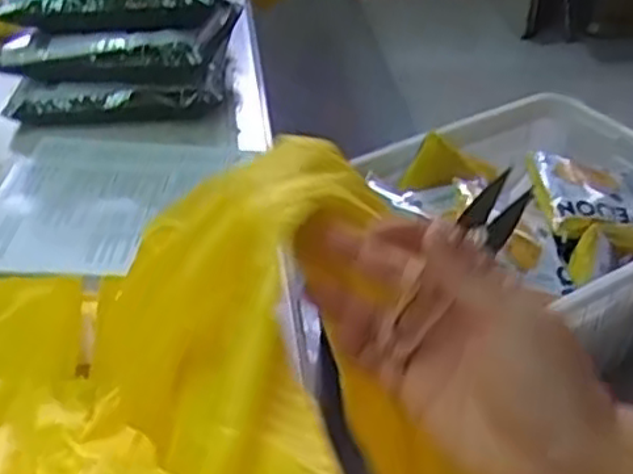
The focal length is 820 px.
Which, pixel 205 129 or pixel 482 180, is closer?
pixel 205 129

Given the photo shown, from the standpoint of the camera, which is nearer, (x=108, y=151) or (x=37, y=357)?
(x=37, y=357)

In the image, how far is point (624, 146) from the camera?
234.8cm

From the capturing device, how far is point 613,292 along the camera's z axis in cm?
171.6

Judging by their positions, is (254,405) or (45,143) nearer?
(254,405)

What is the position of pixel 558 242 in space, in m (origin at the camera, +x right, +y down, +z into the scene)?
(0.555, 0.011, 1.886)

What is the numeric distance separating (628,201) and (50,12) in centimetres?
156.3

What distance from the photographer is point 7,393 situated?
0.656 meters

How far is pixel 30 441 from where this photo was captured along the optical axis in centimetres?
61.7

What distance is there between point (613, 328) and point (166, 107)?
1.405 m

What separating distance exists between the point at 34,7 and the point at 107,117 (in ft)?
0.558

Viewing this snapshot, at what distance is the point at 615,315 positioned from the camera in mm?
2004

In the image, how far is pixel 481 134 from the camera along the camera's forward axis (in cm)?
233.2

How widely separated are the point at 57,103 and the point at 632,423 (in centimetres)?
88.6

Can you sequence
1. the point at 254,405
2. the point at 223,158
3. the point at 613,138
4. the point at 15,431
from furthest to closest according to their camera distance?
the point at 613,138
the point at 223,158
the point at 15,431
the point at 254,405

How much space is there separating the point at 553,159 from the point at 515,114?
0.277 m

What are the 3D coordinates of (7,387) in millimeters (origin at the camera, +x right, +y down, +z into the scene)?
(-249, 121, 657)

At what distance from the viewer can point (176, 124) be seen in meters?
1.098

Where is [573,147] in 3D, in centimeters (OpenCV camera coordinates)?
(77.0, -26.9, 245.7)

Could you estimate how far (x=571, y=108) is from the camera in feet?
7.471

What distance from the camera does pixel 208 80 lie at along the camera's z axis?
1070 mm

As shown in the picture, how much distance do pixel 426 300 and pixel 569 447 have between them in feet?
0.284

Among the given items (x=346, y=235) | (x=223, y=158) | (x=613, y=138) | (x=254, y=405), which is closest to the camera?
(x=254, y=405)
